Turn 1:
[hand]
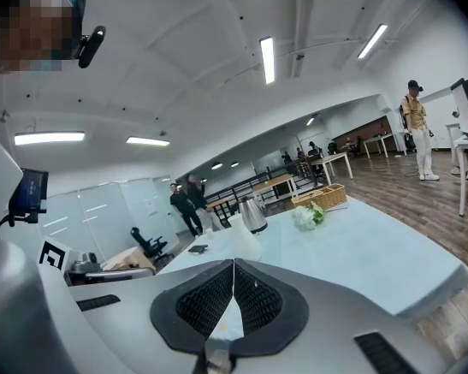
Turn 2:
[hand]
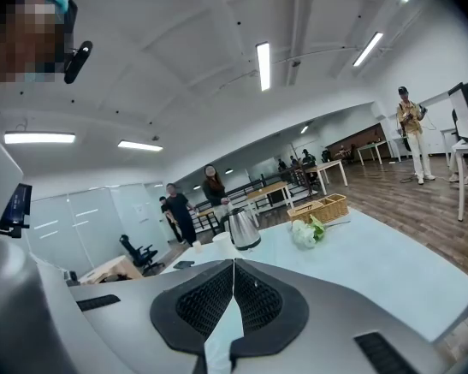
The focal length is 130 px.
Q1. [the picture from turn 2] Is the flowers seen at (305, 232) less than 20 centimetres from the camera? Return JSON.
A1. {"result": false}

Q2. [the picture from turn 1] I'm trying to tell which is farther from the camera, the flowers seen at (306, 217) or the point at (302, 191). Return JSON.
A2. {"result": "point at (302, 191)"}

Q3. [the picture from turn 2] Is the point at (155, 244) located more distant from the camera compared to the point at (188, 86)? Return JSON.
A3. {"result": true}

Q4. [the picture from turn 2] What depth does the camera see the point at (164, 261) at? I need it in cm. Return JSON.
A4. {"result_cm": 274}

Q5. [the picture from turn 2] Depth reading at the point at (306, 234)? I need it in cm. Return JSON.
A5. {"result_cm": 43}

